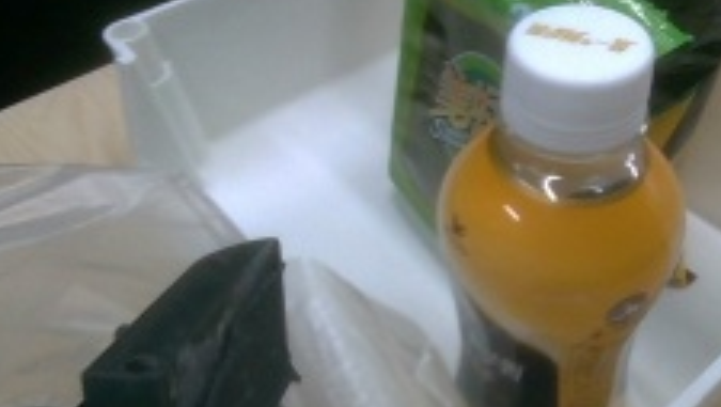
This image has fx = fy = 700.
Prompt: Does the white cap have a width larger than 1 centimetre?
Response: Yes.

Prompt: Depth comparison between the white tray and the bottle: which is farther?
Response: The white tray.

